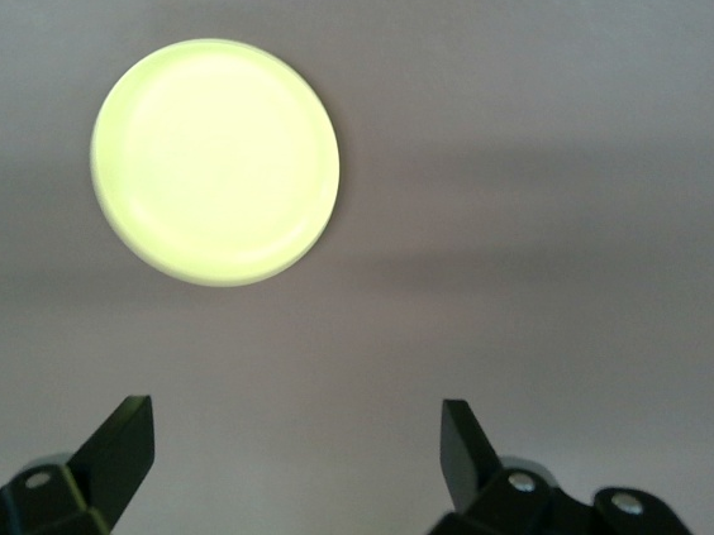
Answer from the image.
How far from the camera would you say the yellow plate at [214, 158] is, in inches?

The depth is 15.0 inches.

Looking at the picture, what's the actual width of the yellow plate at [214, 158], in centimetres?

My estimate is 18.8 centimetres.

